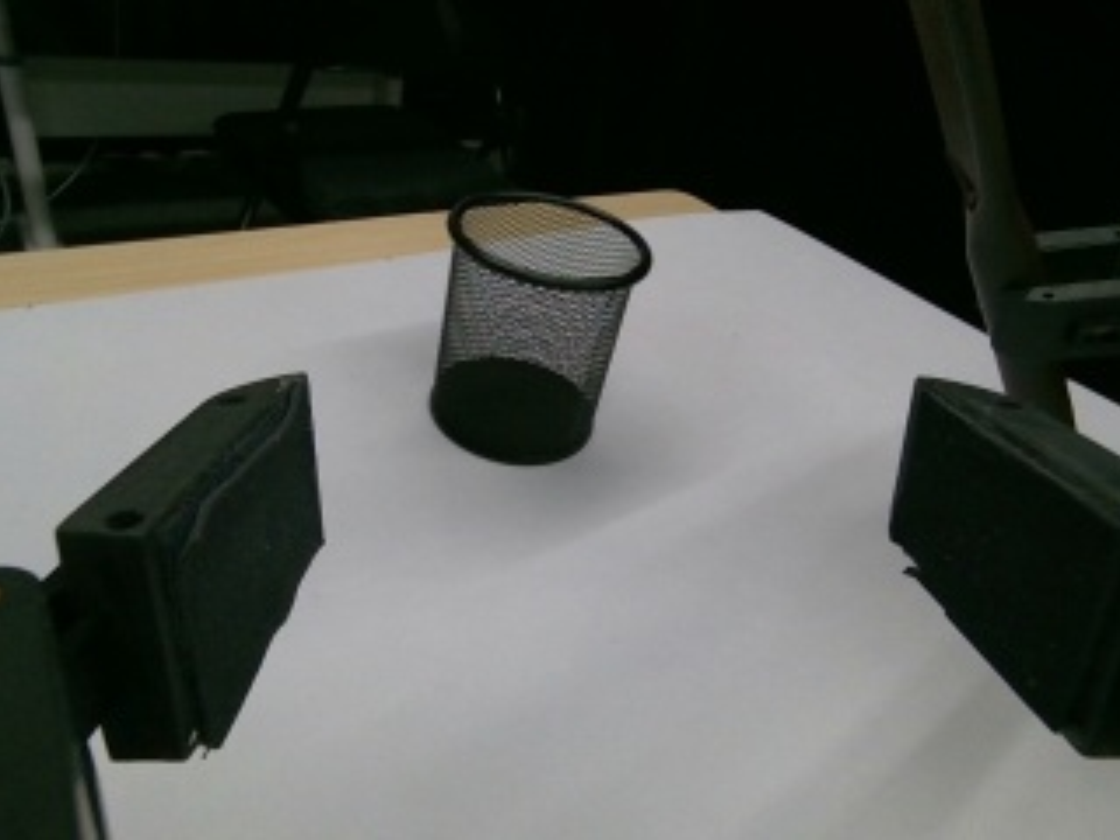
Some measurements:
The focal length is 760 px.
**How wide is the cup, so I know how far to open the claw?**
It's about 74 millimeters across.

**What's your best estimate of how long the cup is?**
It's 127 millimeters long.

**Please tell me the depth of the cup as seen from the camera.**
Somewhere near 337 millimeters.

